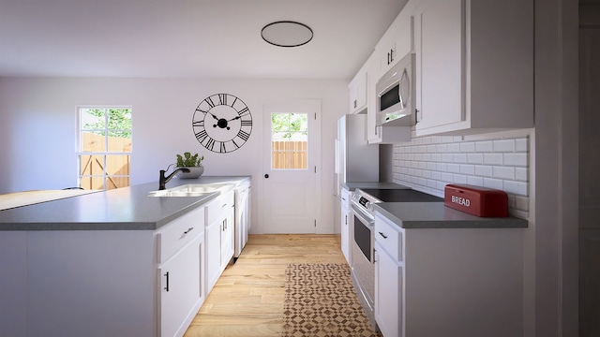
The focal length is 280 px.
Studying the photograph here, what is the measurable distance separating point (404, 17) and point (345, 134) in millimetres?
1438

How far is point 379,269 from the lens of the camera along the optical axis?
5.77ft

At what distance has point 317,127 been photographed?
4.26 m

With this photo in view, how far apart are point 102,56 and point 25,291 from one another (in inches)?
118

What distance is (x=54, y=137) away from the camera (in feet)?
13.9

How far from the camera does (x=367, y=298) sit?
209 centimetres

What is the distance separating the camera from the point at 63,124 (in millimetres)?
4234

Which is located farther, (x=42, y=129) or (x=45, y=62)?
(x=42, y=129)

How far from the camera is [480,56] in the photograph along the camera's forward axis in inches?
52.1

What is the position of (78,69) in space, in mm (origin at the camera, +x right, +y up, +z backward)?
(-2990, 1334, -3840)

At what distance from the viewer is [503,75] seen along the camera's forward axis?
132cm

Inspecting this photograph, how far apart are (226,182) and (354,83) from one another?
6.70ft

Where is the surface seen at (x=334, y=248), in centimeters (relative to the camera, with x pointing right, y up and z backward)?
(44, -103, -368)

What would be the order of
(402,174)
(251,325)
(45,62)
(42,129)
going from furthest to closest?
(42,129), (45,62), (402,174), (251,325)

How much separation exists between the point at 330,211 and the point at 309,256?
1.08 metres

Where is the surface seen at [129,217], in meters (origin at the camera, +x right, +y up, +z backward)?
(-0.82, -0.24, -1.38)

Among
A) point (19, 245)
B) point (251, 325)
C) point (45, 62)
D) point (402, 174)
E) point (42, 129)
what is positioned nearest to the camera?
point (19, 245)

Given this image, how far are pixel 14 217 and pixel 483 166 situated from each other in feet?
8.25

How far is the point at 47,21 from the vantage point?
2.53 meters

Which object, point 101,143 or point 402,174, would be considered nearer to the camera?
point 402,174

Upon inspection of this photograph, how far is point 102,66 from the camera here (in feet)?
12.2

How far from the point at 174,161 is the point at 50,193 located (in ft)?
5.69

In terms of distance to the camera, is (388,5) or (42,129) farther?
(42,129)
